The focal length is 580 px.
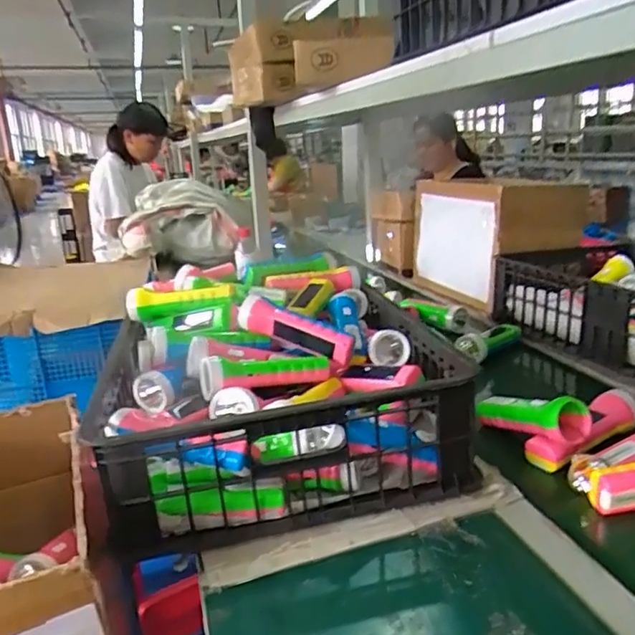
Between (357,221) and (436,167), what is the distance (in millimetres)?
516

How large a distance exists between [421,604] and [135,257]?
154.9cm

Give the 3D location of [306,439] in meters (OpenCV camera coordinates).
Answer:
(-0.012, 0.129, 0.606)

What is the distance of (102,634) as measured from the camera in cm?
45.9

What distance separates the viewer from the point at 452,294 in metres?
1.392

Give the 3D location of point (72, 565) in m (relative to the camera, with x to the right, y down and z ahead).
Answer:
(-0.187, 0.189, 0.439)

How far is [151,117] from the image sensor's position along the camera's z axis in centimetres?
203.1

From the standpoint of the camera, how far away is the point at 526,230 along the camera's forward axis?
1.151m

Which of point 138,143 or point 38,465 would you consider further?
point 138,143

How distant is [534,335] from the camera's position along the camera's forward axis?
1.046 metres

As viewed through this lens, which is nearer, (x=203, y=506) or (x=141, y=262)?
(x=203, y=506)

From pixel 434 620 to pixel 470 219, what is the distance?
95.5cm

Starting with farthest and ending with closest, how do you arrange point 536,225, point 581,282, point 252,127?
1. point 252,127
2. point 536,225
3. point 581,282

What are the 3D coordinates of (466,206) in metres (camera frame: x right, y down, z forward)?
(0.325, -0.242, 1.256)

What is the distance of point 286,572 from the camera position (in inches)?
20.85

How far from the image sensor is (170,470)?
0.611m

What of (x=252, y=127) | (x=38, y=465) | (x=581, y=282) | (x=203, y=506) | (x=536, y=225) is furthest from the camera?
(x=252, y=127)

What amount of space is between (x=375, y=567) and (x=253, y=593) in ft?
0.367

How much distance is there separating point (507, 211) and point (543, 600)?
0.811 metres

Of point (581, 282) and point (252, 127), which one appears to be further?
point (252, 127)

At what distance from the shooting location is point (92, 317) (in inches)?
51.58

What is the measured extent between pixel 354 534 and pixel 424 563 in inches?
2.96

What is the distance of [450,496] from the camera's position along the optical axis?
0.609 m
